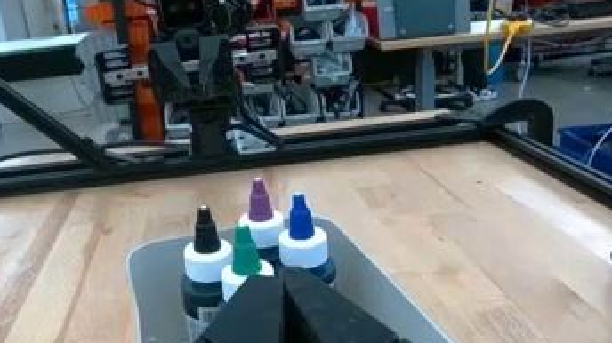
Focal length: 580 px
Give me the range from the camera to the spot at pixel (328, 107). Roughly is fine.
It's roughly 236 cm from the lens.

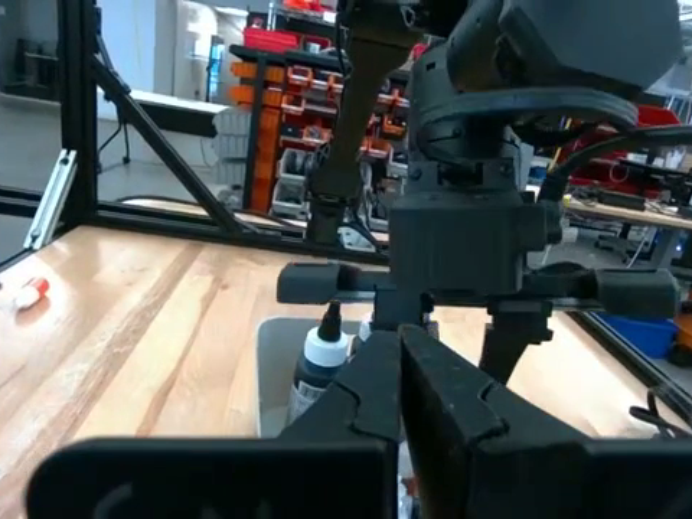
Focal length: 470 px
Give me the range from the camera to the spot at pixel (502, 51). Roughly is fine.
It's roughly 16 cm from the lens.

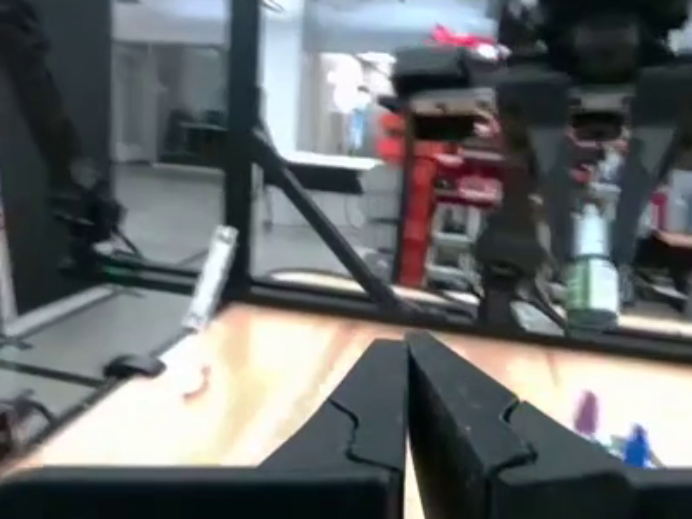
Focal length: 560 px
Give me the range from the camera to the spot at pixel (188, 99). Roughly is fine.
It's roughly 477 cm from the lens.

